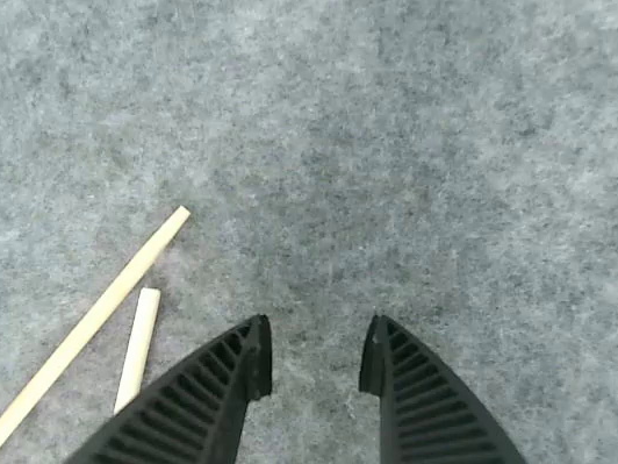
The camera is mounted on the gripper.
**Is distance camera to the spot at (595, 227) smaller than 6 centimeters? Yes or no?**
no

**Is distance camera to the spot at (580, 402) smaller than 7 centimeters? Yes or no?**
no

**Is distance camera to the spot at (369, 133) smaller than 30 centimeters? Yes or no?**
yes

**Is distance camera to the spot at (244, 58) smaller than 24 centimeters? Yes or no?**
yes

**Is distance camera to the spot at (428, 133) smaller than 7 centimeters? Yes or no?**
no

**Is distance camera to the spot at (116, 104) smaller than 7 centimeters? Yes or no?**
no

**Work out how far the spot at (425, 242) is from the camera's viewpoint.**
approximately 14.6 centimeters

